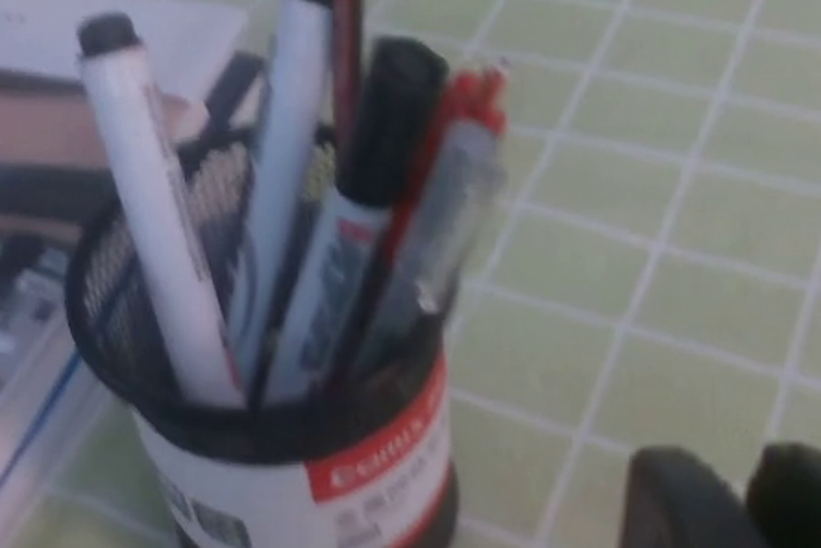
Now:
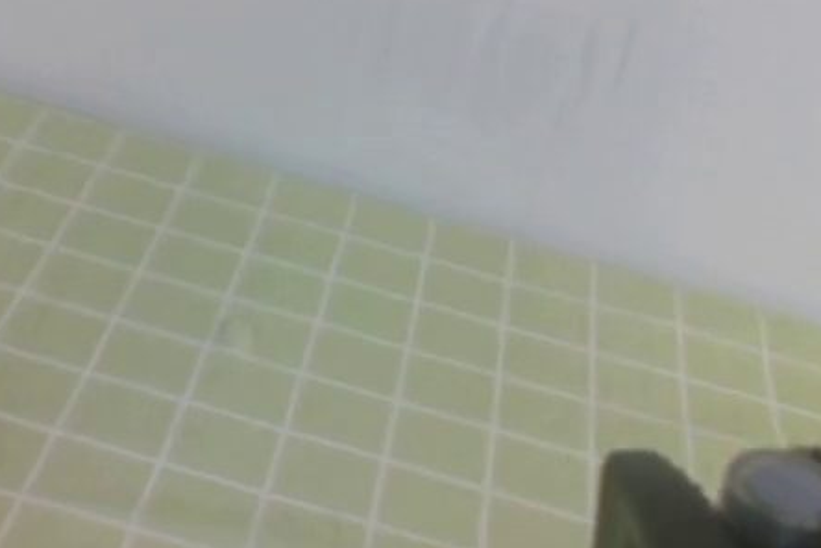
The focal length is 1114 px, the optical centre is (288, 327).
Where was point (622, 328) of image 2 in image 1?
out of view
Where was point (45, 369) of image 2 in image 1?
[572, 9]
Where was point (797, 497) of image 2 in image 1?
on the gripper
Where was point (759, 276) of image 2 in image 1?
out of view
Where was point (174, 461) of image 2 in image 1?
[738, 93]
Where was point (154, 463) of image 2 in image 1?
[713, 96]
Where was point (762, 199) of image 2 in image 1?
out of view
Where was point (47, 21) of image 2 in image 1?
out of view
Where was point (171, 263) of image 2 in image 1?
out of view
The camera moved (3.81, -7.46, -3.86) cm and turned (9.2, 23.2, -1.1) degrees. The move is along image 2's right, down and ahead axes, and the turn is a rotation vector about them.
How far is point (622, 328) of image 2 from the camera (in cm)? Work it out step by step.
Same point in image 1: out of view, so can't triangulate
Depth ≈ 63.0 cm
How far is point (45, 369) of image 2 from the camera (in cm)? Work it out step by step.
Same point in image 1: (572, 9)
Lens distortion: small
Without the rotation = (572, 9) rotated by (-9.2, -23.2, 1.1) degrees = (115, 203)
Parallax in y = 203 - 369 = -166 px
Pixels from centre = 203 - 327 = -124 px
Depth = (focal length * move down - pixels from centre * move ahead) / parallax = (1114 * (-7.46) - (-124) * (-3.86)) / (-166) = (-8310.44 - 478.64) / (-166) = -8789.08 / (-166) = 52.9 cm
